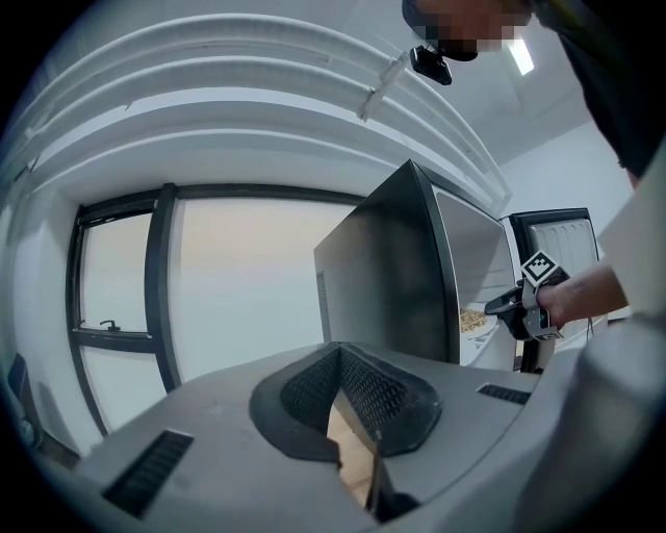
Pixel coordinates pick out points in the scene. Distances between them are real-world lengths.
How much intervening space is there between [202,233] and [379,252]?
979mm

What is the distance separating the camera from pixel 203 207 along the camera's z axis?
2.434 ft

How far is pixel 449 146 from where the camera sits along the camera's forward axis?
33.99 inches

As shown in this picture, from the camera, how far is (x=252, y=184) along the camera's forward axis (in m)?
0.840

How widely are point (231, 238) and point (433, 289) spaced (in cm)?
95.8

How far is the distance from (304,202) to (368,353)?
3.467 ft

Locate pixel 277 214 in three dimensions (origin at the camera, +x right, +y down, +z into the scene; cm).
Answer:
(-35.9, -31.4, 91.4)

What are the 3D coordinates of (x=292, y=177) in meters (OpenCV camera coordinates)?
(-0.256, -0.533, 0.860)

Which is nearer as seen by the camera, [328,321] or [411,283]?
[411,283]

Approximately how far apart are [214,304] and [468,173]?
2320 mm

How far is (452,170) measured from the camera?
1.167 metres

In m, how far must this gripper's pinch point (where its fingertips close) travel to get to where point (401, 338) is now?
0.082

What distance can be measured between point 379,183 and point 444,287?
1.121 meters

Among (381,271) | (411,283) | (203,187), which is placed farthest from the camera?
(203,187)

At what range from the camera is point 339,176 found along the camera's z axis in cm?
91.5

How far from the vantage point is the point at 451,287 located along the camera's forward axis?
11.7cm

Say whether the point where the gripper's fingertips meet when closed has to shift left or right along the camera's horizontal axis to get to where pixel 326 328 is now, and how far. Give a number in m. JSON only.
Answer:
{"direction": "left", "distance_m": 0.031}

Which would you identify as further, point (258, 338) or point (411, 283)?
point (258, 338)

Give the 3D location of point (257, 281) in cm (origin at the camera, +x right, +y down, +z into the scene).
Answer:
(-42.3, 8.7, 80.3)

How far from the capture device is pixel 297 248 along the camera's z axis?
926 millimetres

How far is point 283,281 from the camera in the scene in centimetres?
85.8

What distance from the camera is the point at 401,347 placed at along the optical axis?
155 mm

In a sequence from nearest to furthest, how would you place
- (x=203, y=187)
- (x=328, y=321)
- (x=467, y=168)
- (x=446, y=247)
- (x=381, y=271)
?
(x=446, y=247), (x=381, y=271), (x=328, y=321), (x=203, y=187), (x=467, y=168)

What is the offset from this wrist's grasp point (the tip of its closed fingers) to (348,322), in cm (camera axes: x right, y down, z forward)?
(1.4, 4.6, 15.7)

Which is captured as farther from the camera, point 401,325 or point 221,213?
point 221,213

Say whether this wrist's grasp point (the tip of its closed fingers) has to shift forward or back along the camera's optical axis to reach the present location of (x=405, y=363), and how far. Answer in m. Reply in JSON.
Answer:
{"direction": "back", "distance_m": 0.036}

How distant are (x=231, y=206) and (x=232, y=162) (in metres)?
0.261
